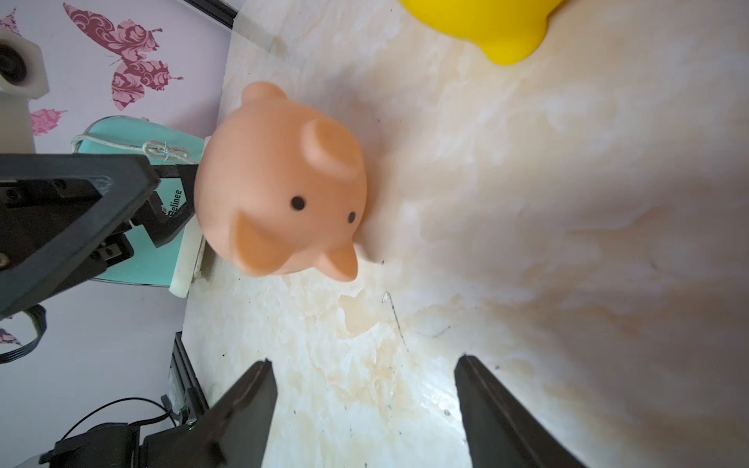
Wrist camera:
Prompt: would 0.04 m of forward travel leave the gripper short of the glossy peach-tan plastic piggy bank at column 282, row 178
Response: Yes

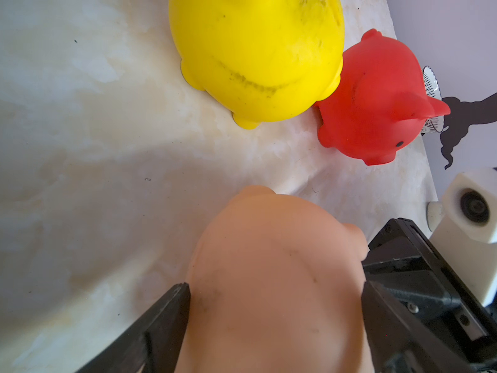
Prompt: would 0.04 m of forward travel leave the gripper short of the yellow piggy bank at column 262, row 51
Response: Yes

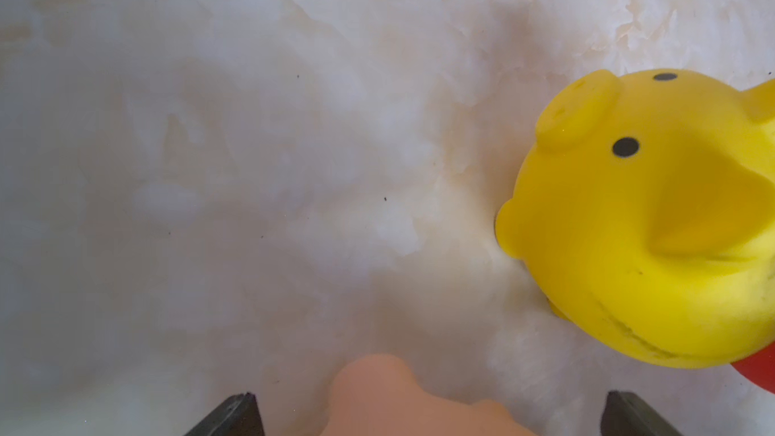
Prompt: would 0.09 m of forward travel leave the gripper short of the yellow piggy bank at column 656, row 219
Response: No

